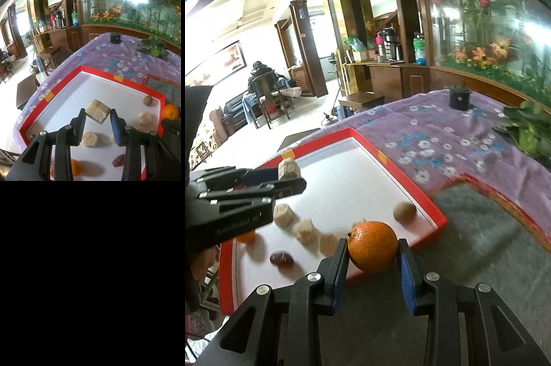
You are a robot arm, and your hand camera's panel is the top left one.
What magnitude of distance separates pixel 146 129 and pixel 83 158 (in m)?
0.14

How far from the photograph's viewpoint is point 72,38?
4.045ft

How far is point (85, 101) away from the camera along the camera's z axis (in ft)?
0.66

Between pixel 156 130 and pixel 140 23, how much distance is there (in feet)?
4.55

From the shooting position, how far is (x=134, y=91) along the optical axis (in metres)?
0.20

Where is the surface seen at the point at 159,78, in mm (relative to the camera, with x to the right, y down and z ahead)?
(235, -41, 221)

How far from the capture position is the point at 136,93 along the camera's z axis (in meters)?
0.20

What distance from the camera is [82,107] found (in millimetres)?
190

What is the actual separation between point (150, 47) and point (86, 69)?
34.2 centimetres

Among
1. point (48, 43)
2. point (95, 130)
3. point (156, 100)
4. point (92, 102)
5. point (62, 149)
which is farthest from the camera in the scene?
point (48, 43)

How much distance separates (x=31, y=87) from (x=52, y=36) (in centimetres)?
111.1

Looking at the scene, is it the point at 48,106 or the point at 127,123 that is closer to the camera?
the point at 127,123

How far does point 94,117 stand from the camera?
0.10m

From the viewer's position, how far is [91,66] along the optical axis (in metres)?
0.29

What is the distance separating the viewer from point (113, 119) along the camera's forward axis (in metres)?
0.09

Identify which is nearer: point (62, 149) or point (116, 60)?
point (62, 149)

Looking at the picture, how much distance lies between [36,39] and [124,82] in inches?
81.85

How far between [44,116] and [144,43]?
0.50 m

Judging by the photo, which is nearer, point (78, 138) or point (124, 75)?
point (78, 138)

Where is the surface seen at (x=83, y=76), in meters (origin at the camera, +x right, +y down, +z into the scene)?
(-0.020, -0.043, 0.258)

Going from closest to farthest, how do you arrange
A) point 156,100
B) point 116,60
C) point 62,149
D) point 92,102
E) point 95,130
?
point 62,149, point 92,102, point 95,130, point 156,100, point 116,60

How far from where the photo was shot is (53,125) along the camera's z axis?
16.6cm

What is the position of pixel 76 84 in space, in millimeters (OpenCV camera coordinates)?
(-40, -16, 238)
